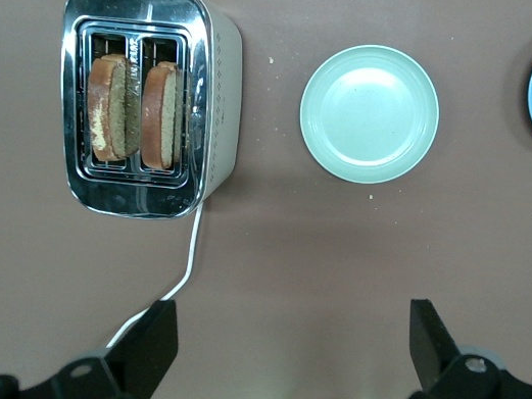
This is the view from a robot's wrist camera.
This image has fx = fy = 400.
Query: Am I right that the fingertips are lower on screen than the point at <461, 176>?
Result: Yes.
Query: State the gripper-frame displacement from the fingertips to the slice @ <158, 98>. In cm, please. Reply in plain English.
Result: About 14.1 centimetres to the left, 10.0 centimetres up and 21.4 centimetres forward.
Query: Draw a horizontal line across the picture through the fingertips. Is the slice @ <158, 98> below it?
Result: No.
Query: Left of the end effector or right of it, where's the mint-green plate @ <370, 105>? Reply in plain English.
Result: Should be right.
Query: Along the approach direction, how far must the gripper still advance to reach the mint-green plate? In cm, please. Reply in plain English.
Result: 42.6 centimetres in the pointing direction.
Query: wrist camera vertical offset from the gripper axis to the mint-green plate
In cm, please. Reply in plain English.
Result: 10.3 centimetres up in the tool frame.
